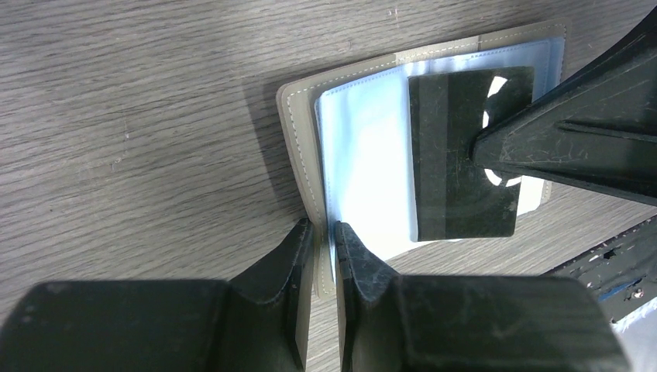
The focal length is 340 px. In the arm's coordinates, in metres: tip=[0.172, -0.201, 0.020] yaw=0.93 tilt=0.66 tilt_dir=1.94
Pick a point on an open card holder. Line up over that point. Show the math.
Open card holder: pixel (298, 139)
Spot straight below the gripper: (316, 223)
Gap right in the image ≈ -0.008 m
Gap up in the image ≈ 0.040 m
Image right, in the arm's axes = (cos(yaw), sin(yaw)) = (cos(0.93), sin(0.93)) = (0.598, 0.802)
Image up, in the arm's axes = (-sin(yaw), cos(yaw)) = (-0.802, 0.598)
Move = gap right × image right + gap up × image up = -0.008 × (0.598, 0.802) + 0.040 × (-0.802, 0.598) = (-0.037, 0.018) m
New position = tip + move = (0.172, -0.201) + (-0.037, 0.018) = (0.135, -0.183) m
Length of the move = √((-0.037)² + 0.018²) = 0.041 m
Lined up before the move (within 0.02 m)? 0.041 ≥ 0.02, so no
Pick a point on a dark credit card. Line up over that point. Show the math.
Dark credit card: pixel (457, 179)
Spot straight below the gripper: (316, 223)
Gap right in the image ≈ 0.071 m
Gap up in the image ≈ 0.015 m
Image right, in the arm's axes = (cos(yaw), sin(yaw)) = (cos(0.93), sin(0.93)) = (0.598, 0.802)
Image up, in the arm's axes = (-sin(yaw), cos(yaw)) = (-0.802, 0.598)
Move = gap right × image right + gap up × image up = 0.071 × (0.598, 0.802) + 0.015 × (-0.802, 0.598) = (0.030, 0.066) m
New position = tip + move = (0.172, -0.201) + (0.030, 0.066) = (0.202, -0.135) m
Length of the move = √(0.030² + 0.066²) = 0.072 m
Lined up before the move (within 0.02 m)? 0.072 ≥ 0.02, so no
